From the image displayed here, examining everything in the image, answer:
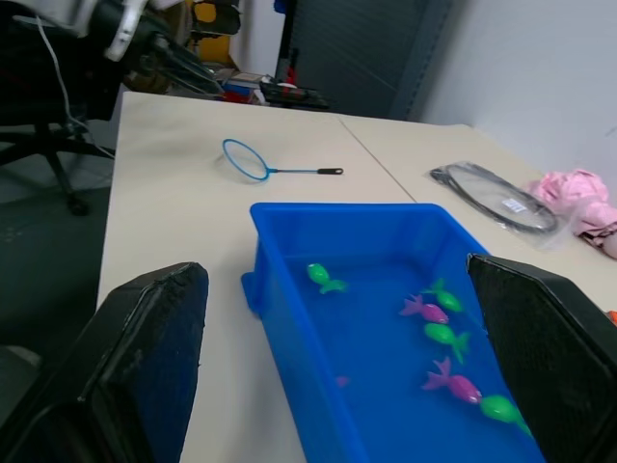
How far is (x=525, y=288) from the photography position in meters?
0.074

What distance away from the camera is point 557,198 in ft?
2.246

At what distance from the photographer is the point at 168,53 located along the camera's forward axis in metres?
0.385

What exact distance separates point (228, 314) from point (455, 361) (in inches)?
7.26

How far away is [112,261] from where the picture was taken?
13.20 inches

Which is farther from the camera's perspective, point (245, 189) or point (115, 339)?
point (245, 189)

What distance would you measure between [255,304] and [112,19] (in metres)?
0.304

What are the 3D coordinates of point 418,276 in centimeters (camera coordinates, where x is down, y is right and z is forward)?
(4.7, 11.1, 37.7)

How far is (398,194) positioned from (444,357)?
308 mm

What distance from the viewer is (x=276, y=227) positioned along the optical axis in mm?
303

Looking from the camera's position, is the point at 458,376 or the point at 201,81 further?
the point at 201,81

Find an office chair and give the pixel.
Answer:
[59, 146]

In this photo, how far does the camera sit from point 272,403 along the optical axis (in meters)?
0.256

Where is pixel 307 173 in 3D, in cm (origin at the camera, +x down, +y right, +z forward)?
(-8.1, -0.1, 55.1)

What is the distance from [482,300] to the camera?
0.313ft

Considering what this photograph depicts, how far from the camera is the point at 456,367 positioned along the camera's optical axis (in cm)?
29.4

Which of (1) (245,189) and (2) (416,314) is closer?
(2) (416,314)

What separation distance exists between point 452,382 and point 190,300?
257mm
